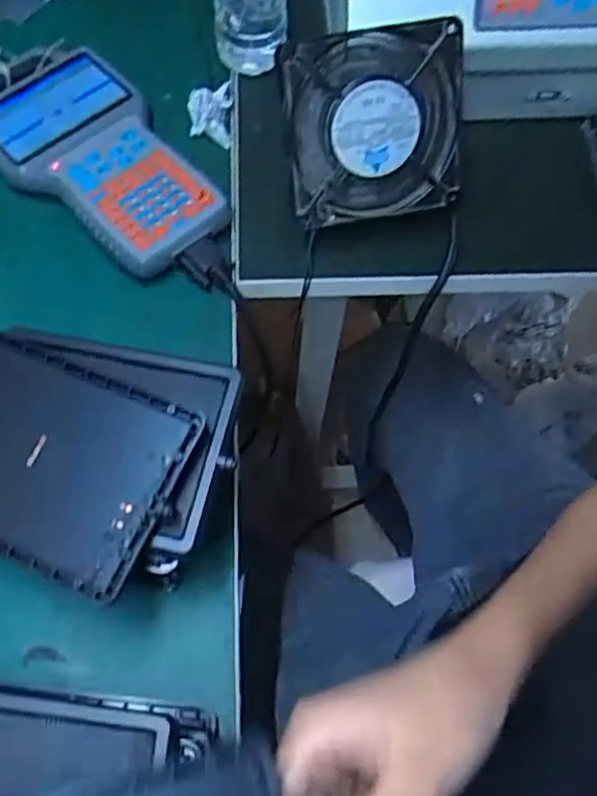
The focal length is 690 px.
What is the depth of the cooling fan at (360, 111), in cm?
47.1
